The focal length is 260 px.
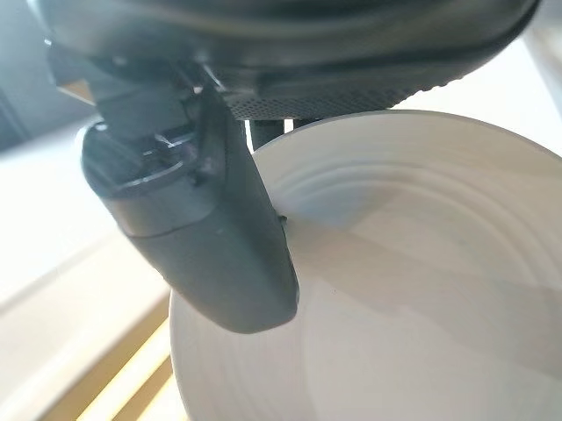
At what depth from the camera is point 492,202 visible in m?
0.08

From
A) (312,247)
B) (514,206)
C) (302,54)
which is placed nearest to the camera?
(302,54)

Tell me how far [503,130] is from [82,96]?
0.10 meters

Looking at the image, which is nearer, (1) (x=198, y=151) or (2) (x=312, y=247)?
(1) (x=198, y=151)

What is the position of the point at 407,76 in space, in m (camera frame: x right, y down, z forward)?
(0.032, -0.036, 0.068)

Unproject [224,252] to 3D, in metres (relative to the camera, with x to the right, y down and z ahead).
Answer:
(-0.011, 0.007, 0.049)

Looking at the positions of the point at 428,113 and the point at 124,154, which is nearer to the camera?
the point at 124,154

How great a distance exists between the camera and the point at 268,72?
0.06 metres

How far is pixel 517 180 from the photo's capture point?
0.07 meters

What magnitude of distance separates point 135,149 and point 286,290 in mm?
44

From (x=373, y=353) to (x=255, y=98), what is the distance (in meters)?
0.10

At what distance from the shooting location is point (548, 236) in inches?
3.00

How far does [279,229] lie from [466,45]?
0.06m

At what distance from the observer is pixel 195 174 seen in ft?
0.13

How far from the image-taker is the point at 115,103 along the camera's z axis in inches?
1.53

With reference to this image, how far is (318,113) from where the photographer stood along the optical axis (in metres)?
0.08

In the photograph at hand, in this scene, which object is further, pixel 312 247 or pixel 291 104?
pixel 312 247

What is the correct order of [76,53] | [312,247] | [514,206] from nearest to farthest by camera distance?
1. [76,53]
2. [514,206]
3. [312,247]

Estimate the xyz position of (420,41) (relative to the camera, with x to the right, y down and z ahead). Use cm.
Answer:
(3.2, -4.0, 6.1)

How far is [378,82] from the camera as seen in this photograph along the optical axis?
0.223 feet

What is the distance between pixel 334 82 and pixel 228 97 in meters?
0.03

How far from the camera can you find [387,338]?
10.2 centimetres
